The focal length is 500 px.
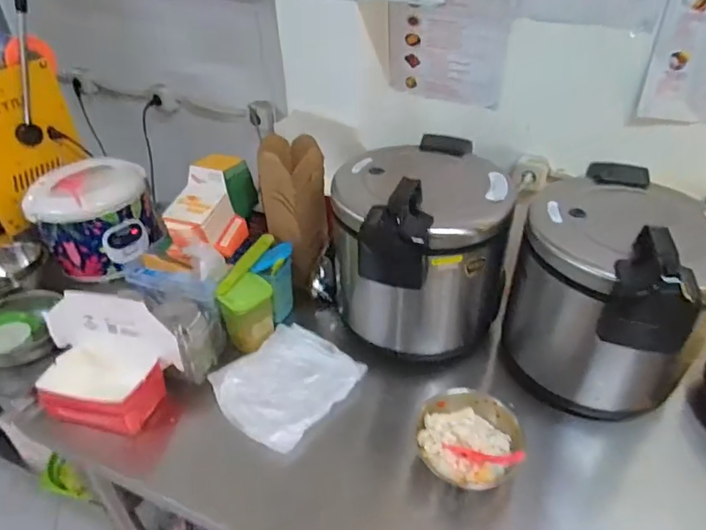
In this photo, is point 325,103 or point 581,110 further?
point 325,103

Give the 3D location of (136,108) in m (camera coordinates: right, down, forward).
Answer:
(-0.702, -0.509, 1.726)

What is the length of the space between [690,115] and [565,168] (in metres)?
0.282

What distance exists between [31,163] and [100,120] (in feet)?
1.867

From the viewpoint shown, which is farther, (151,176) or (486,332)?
(151,176)

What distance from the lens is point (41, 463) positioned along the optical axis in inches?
57.15

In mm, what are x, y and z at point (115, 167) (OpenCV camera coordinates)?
(-566, -233, 1270)

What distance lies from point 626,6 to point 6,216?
147.0cm

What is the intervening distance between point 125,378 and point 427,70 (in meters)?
0.973

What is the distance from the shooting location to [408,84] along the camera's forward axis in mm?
1285

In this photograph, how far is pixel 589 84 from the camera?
42.90 inches

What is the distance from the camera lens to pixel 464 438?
863 millimetres

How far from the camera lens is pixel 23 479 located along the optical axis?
5.355 ft

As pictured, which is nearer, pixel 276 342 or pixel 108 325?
pixel 108 325

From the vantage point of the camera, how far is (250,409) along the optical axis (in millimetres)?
983

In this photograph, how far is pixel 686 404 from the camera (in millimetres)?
961

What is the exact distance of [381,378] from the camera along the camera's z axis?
127.5 cm

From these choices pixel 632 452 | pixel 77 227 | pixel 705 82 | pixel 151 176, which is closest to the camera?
pixel 705 82

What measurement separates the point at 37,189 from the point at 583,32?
1257 mm

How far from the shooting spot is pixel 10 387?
3.604 ft

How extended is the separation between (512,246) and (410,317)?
0.262 meters

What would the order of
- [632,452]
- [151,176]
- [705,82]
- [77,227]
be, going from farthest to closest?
[151,176] → [77,227] → [632,452] → [705,82]

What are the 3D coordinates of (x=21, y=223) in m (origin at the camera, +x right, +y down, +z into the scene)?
(-0.808, -0.098, 1.307)
